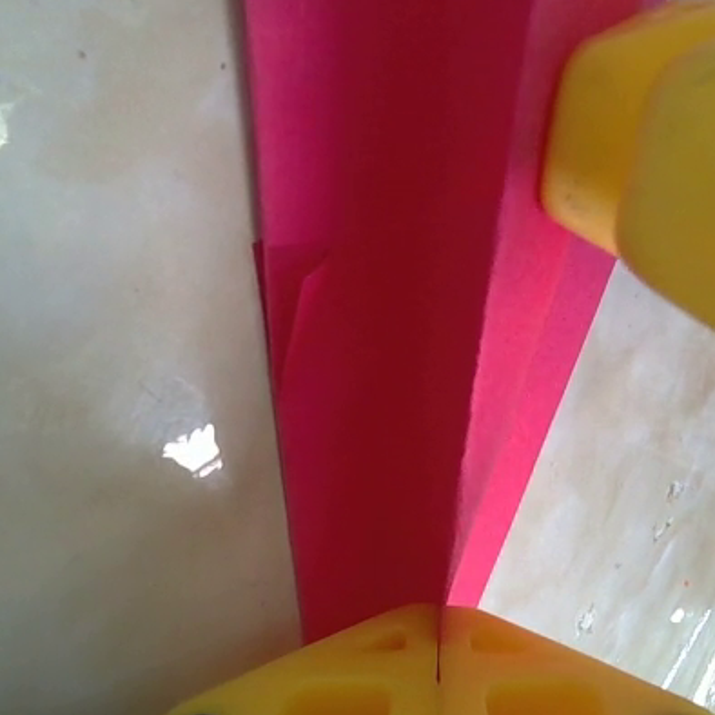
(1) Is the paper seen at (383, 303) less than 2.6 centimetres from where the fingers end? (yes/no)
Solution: No.
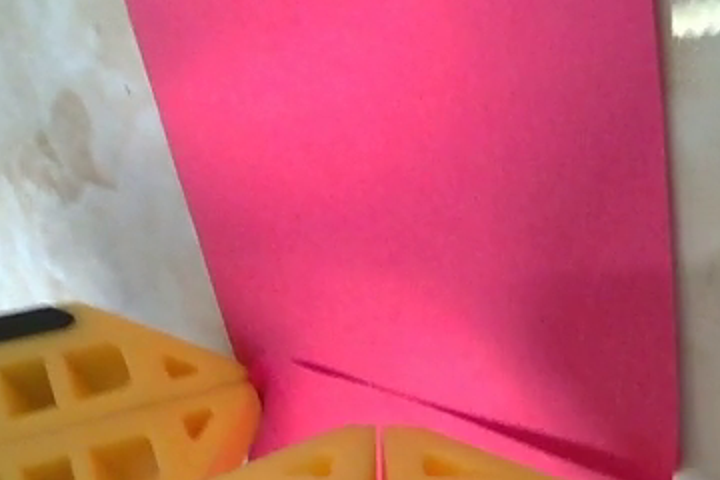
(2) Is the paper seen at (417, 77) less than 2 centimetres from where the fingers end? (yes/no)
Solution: No.
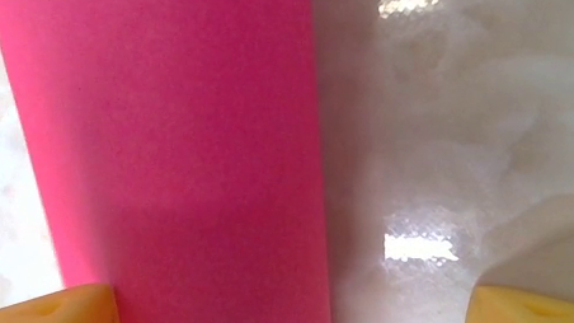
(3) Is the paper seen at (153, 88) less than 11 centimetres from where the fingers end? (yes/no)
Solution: Yes.
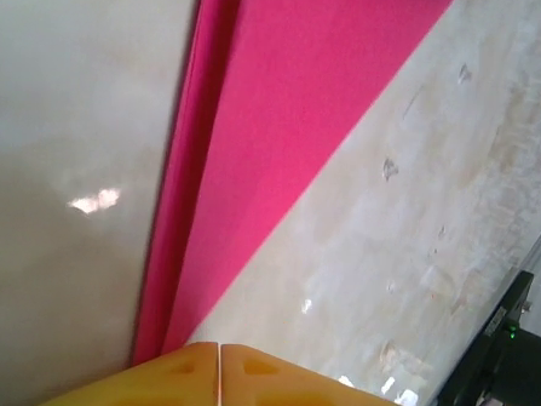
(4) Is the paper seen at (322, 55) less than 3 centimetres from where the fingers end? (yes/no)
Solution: No.
